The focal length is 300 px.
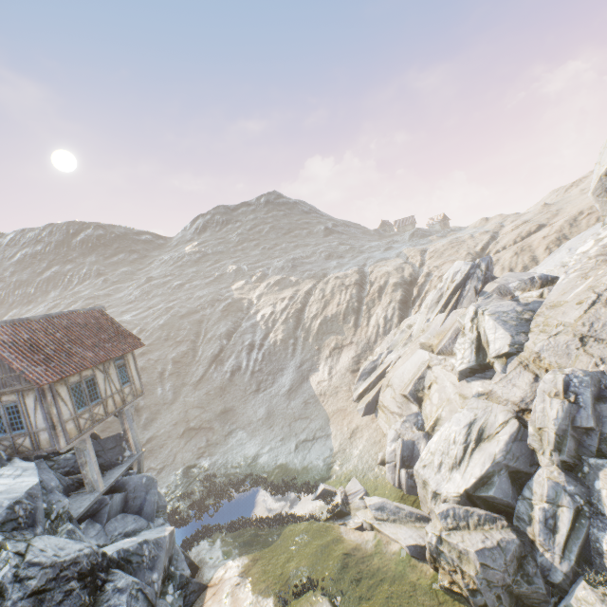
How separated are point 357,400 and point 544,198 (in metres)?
62.5

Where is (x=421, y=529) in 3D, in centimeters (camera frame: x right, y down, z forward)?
(599, 1148, 1540)

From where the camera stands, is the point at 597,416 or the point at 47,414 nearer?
the point at 597,416

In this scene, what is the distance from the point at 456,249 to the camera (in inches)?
1839

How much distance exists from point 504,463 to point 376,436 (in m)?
11.3

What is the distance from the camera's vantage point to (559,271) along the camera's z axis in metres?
19.6

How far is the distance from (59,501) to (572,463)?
2095 centimetres

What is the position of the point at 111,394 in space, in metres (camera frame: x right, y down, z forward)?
(-10.54, 4.97, 16.66)

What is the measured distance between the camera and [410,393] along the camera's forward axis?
23547mm

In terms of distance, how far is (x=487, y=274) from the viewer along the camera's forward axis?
24500 millimetres

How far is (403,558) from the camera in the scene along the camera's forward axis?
14023 mm

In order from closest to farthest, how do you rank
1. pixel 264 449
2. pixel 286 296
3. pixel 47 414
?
pixel 47 414
pixel 264 449
pixel 286 296

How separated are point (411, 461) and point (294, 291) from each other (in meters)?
39.7

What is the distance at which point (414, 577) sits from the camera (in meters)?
13.0

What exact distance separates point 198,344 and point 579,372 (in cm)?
4416

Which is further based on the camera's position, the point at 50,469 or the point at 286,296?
the point at 286,296

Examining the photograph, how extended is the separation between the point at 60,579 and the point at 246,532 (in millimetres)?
12355

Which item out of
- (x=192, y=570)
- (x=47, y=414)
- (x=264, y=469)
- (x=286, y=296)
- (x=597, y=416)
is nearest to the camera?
(x=597, y=416)

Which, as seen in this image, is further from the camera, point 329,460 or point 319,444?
point 319,444

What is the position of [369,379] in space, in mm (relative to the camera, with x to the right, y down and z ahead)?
(6526, 7559, 30047)

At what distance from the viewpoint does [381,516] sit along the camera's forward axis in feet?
54.7

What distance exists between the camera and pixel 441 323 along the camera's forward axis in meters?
25.8

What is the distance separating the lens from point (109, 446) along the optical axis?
17547 mm
